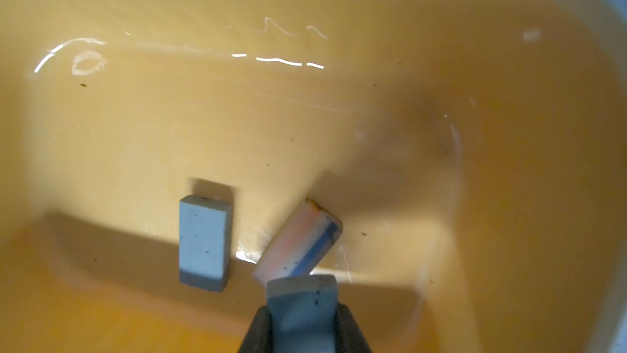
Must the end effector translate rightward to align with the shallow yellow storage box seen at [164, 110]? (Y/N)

N

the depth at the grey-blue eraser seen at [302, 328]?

0.083 m

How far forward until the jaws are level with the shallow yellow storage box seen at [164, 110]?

0.065 m

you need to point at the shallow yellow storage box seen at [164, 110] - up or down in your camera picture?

up

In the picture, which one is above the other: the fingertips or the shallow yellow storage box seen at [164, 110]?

the shallow yellow storage box seen at [164, 110]

